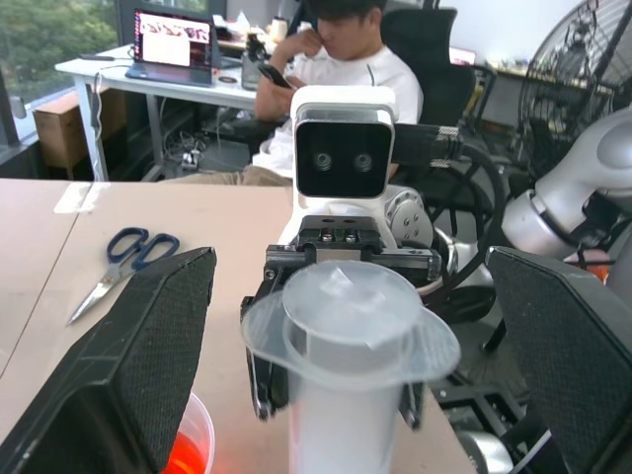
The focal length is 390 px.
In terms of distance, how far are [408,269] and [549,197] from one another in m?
0.220

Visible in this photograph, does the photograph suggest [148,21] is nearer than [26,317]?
No

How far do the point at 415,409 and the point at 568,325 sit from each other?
70 mm

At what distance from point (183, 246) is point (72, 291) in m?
0.134

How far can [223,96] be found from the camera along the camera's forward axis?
51.16 inches

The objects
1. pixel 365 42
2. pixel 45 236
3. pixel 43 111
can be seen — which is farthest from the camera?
pixel 43 111

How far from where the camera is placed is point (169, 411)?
0.236 ft

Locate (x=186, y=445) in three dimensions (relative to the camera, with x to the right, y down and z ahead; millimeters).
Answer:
(-79, 128, 236)

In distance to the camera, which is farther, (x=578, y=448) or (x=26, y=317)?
(x=26, y=317)

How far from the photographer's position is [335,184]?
171 mm

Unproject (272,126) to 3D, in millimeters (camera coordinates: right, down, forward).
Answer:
(-132, -334, 1183)

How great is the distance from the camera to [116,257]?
1.487 ft

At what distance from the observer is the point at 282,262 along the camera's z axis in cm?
16.3

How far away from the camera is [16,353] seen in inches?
13.36

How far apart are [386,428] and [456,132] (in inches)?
5.11

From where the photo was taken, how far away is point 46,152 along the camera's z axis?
54.17 inches

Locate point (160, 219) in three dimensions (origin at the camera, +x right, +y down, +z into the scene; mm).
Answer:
(-215, -24, 540)

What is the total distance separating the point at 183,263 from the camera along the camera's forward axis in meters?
0.086

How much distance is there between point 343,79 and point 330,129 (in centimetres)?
91.8

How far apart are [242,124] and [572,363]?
1202 millimetres

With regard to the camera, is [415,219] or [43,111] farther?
[43,111]

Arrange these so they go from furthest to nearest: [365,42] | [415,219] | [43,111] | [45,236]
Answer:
[43,111], [365,42], [45,236], [415,219]

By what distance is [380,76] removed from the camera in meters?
0.974
